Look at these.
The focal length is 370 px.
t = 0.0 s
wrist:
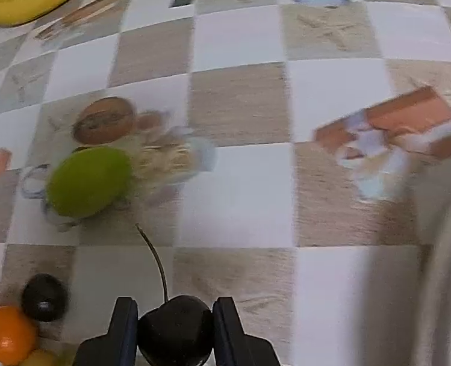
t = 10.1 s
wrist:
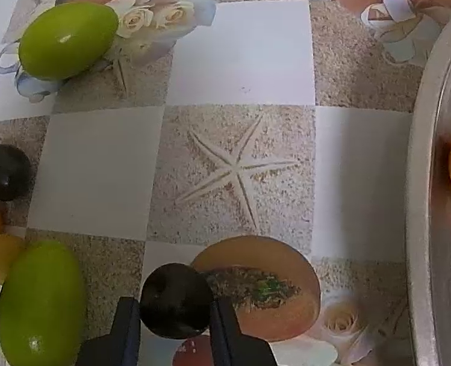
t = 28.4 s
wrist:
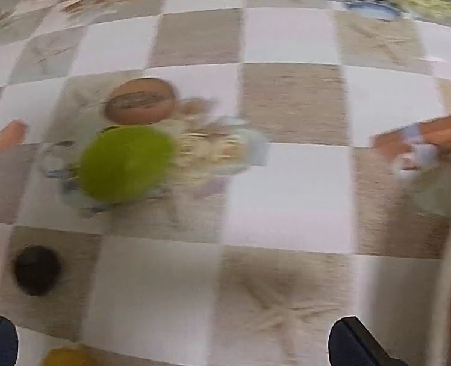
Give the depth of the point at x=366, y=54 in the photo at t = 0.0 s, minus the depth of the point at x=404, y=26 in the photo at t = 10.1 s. 72 millimeters.
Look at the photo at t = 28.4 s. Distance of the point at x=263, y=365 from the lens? 150 millimeters.
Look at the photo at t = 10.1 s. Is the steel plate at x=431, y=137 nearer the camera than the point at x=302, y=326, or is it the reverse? The steel plate at x=431, y=137.
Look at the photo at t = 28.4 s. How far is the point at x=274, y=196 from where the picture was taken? 188 millimeters.
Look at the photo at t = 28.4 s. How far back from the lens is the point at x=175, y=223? 189 millimeters.
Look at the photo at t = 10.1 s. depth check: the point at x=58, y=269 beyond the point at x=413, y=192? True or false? True.
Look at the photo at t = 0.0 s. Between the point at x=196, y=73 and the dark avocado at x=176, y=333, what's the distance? 183 millimeters.
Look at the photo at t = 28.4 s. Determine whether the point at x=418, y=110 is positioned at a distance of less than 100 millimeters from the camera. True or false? False.
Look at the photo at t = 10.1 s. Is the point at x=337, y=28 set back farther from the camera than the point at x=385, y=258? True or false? True.
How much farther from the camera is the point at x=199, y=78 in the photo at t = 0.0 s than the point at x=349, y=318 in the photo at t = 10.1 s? 121 millimeters.
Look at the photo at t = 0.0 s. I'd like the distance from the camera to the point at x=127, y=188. 222 millimeters.
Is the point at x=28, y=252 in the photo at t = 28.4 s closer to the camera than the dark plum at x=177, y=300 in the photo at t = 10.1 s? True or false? False.
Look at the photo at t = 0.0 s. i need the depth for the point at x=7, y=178 253 millimeters.
